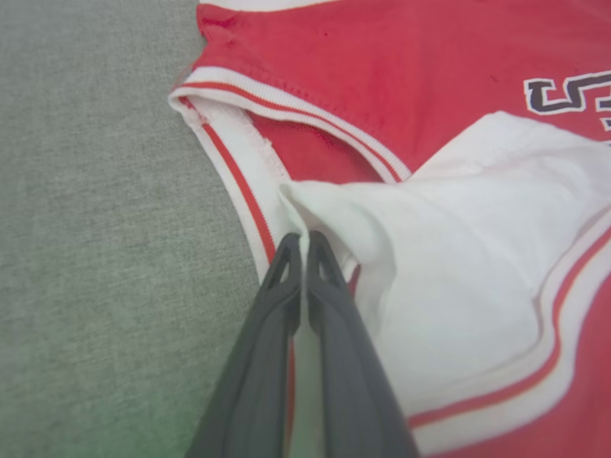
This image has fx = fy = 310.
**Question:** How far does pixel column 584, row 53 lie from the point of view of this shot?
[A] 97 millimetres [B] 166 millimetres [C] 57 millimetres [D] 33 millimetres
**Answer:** B

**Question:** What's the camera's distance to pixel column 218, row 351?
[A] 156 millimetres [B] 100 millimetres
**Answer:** B

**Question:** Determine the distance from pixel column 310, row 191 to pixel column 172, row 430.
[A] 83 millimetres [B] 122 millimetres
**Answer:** A

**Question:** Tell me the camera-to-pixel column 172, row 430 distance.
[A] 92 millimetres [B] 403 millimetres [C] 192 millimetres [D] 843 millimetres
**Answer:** A

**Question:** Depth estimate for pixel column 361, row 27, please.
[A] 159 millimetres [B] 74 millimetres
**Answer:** A

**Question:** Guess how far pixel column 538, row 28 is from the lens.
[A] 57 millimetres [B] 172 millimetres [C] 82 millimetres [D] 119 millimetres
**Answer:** B

